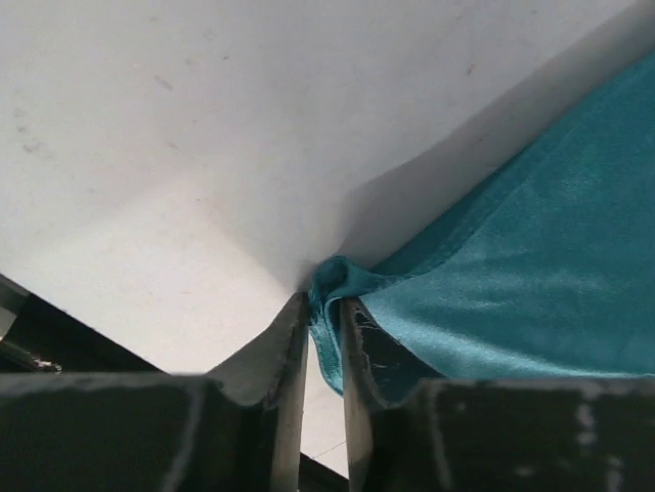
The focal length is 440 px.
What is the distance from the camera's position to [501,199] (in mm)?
121

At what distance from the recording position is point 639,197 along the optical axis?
4.91 inches

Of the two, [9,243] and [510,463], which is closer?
[510,463]

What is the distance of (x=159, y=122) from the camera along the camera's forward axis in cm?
10.4

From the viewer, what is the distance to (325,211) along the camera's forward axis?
0.124 meters

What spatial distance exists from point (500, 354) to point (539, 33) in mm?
114

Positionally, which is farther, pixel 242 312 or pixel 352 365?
pixel 242 312

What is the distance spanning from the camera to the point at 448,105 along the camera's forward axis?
10.5 cm

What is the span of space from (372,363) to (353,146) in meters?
0.055

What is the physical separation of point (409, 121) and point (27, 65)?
3.38 inches

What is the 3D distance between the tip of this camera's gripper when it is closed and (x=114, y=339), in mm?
77

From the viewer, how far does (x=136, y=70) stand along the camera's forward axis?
0.095m

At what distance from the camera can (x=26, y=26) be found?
0.089 metres

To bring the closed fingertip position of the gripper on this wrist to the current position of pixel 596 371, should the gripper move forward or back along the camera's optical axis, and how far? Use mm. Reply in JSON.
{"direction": "forward", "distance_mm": 29}

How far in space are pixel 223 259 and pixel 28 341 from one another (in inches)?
3.25

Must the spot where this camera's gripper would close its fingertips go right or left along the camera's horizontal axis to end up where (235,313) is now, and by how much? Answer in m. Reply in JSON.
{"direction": "left", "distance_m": 0.030}

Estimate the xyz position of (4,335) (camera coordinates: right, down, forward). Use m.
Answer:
(-0.111, 0.031, 0.151)

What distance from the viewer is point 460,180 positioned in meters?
0.120

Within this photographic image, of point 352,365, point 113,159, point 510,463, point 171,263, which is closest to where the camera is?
point 510,463

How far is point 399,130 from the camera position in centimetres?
10.9

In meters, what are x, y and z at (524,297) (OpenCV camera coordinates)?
(0.067, 0.018, 0.148)

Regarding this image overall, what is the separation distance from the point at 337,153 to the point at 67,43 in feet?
0.207

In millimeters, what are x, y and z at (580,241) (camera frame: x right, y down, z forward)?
(78, -1, 134)

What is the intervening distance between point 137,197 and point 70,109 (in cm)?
2.6

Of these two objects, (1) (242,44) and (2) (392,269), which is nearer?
(1) (242,44)

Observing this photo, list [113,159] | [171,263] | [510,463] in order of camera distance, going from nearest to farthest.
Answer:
[510,463], [113,159], [171,263]

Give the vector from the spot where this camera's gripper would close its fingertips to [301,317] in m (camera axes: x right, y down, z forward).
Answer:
(-0.006, 0.001, -0.031)
